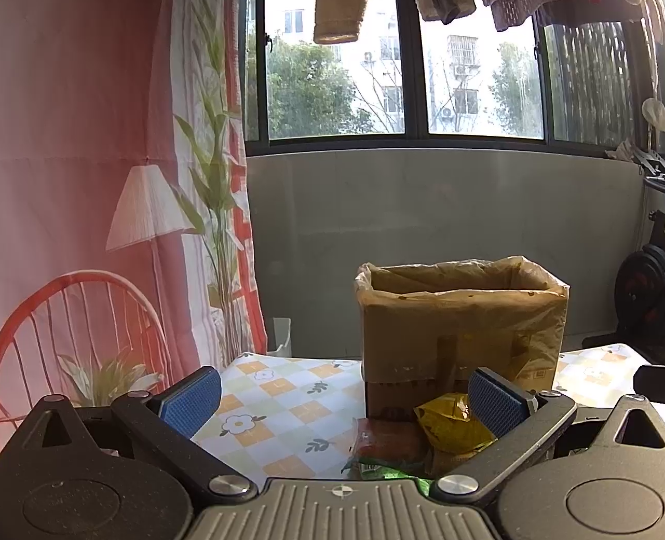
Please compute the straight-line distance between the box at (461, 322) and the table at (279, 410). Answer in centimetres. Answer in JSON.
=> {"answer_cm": 34.4}
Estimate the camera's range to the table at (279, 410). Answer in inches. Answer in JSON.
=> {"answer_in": 25.0}
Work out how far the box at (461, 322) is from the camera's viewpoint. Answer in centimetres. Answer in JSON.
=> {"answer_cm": 49.5}
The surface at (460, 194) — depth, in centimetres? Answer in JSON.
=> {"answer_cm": 169.9}
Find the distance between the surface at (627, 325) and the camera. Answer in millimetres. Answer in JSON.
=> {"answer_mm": 1583}
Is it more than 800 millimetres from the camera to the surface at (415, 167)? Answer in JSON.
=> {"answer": true}
